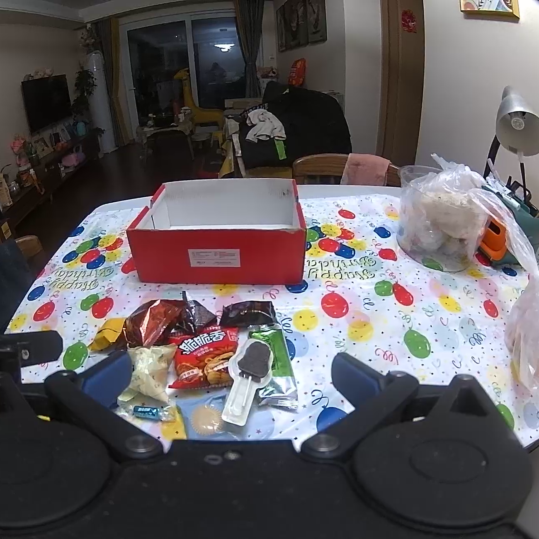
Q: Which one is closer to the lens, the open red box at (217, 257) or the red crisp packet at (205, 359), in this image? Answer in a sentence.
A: Of the two, the open red box at (217, 257) and the red crisp packet at (205, 359), the one nearest the camera is the red crisp packet.
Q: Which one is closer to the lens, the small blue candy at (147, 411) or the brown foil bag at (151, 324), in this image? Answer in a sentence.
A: Of the two, the small blue candy at (147, 411) and the brown foil bag at (151, 324), the one nearest the camera is the small blue candy.
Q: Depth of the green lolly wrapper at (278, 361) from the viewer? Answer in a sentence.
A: The green lolly wrapper at (278, 361) lies at roughly 36.7 cm from the camera.
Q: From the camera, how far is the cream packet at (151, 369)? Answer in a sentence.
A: The cream packet at (151, 369) is at a depth of 34.2 cm.
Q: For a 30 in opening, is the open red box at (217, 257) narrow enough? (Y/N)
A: Y.
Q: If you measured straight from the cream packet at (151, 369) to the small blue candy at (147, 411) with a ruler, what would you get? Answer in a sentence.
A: The straight-line distance between the cream packet at (151, 369) and the small blue candy at (147, 411) is 5.1 cm.
